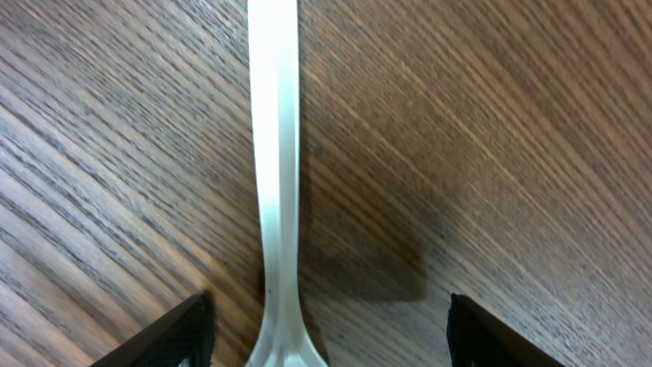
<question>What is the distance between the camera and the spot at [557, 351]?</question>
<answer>Close to 11cm.</answer>
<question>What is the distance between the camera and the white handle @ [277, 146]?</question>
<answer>Close to 9cm.</answer>
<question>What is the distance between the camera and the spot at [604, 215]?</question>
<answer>Close to 11cm.</answer>
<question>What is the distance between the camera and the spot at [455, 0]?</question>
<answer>Close to 9cm.</answer>
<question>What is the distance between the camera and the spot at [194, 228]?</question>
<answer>Close to 10cm.</answer>
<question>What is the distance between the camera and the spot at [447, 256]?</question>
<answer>Close to 10cm.</answer>
